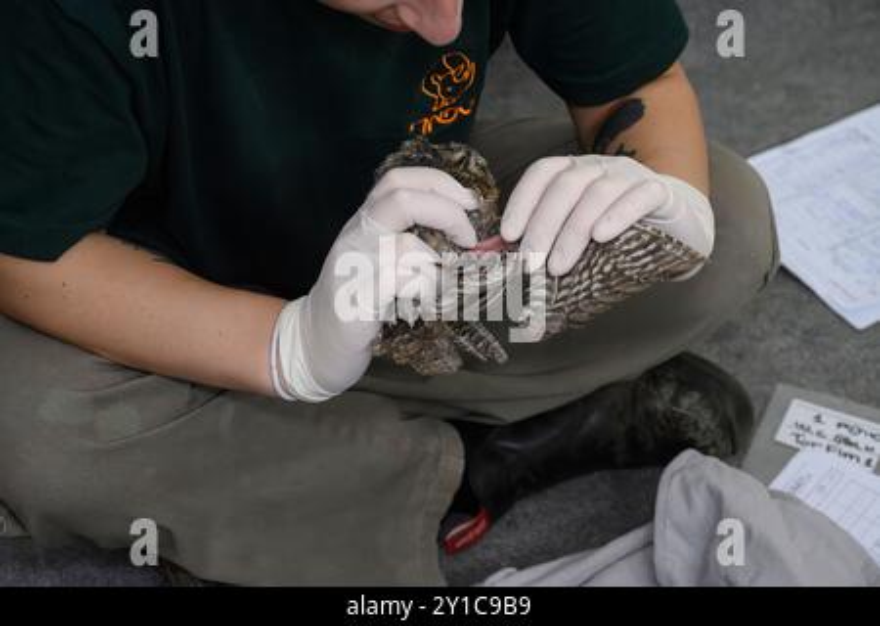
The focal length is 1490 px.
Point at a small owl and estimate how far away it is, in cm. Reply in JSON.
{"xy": [503, 274], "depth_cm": 98.3}
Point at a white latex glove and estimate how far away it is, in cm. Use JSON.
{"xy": [372, 284], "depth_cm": 96.1}
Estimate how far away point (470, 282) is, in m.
0.974
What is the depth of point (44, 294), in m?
1.008
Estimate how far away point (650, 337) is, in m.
1.188
